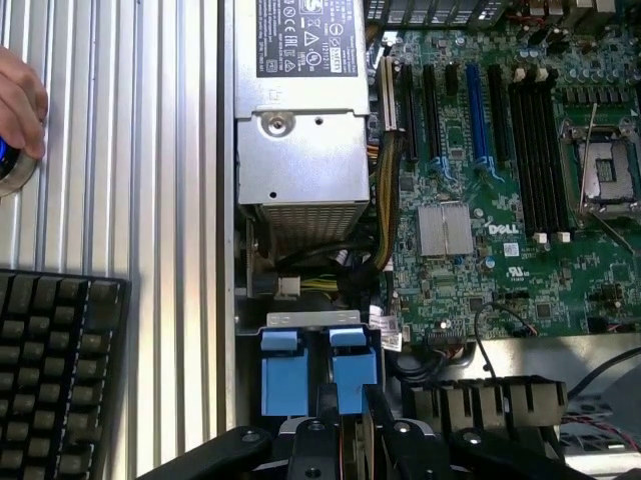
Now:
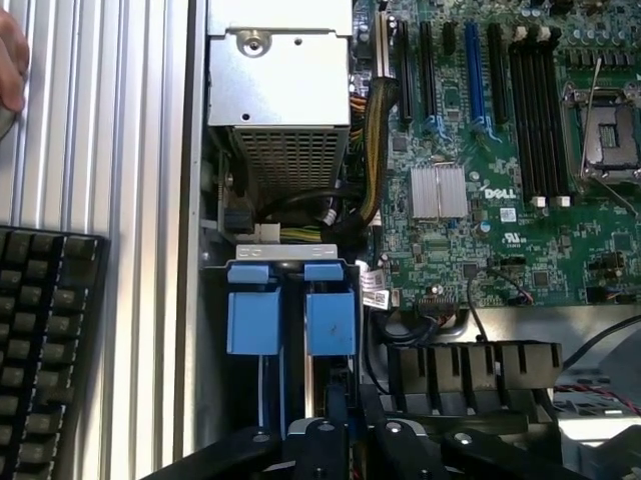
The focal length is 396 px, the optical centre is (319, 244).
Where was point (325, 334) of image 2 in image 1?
[350, 393]
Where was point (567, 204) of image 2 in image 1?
[567, 239]
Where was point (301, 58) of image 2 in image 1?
[323, 137]
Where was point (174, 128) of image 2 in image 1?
[189, 170]
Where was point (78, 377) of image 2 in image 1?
[105, 417]
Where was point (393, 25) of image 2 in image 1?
[397, 69]
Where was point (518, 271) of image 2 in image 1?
[522, 304]
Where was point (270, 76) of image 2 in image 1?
[294, 155]
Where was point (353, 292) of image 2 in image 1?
[374, 352]
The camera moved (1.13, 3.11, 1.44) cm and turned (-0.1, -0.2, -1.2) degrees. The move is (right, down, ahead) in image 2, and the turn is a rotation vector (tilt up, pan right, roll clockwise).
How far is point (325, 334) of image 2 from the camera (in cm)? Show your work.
In image 1: (350, 393)
Lens distortion: small
With the camera's turn undone = (350, 393) rotated by (0.1, 0.2, 1.2) degrees = (348, 393)
Disparity in y = 393 - 334 = 59 px
Pixels from centre = 393 - 244 = 149 px
Depth = (focal length * move down - pixels from centre * move ahead) / disparity = (396 * 3.11 - 149 * 1.44) / 59 = (1231.56 - 214.56) / 59 = 1017 / 59 = 17.2 cm
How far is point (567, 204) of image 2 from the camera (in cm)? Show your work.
In image 1: (567, 239)
Lens distortion: small
With the camera's turn undone = (567, 239) rotated by (0.1, 0.2, 1.2) degrees = (569, 244)
Disparity in y = 244 - 204 = 40 px
Pixels from centre = 244 - 244 = 0 px
Depth = (focal length * move down - pixels from centre * move ahead) / disparity = (396 * 3.11 - 0 * 1.44) / 40 = (1231.56 - 0) / 40 = 1231.56 / 40 = 30.8 cm
